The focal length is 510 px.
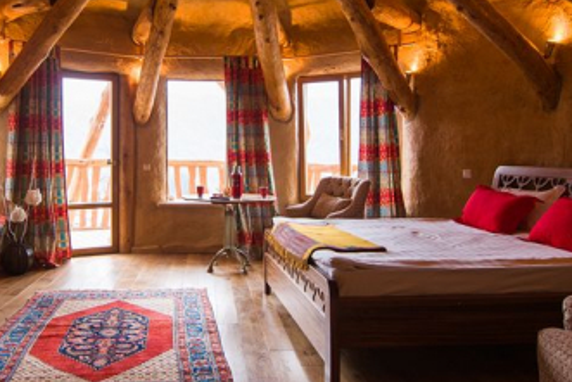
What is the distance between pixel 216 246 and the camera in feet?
22.0

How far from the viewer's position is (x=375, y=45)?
5.11 meters

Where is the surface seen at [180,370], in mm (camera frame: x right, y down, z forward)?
(-634, 1041, 3020)

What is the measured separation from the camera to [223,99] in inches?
274

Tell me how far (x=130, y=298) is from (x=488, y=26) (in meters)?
3.75

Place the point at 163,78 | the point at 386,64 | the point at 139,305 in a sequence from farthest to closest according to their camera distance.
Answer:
the point at 163,78 → the point at 386,64 → the point at 139,305

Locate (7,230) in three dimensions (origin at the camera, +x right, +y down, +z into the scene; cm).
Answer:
(-307, 43, 535)

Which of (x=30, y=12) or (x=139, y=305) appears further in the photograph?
(x=30, y=12)

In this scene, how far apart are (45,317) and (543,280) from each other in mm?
3407

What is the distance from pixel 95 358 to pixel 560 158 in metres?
4.05

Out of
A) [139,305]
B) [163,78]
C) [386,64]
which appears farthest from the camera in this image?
[163,78]

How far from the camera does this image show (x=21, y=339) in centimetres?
337

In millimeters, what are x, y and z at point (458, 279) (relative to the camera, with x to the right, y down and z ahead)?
(929, 474, 2996)

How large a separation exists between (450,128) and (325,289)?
3.31 meters

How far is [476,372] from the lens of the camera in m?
3.25

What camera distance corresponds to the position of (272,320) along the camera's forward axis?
404 cm

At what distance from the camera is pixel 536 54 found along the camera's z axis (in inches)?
175

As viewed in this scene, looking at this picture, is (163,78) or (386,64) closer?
(386,64)

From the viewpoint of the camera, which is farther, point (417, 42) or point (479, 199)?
point (417, 42)

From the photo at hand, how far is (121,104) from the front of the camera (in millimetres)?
6310

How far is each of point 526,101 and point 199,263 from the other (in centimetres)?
377

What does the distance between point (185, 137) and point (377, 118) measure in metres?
2.78

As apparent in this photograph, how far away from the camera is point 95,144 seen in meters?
6.98
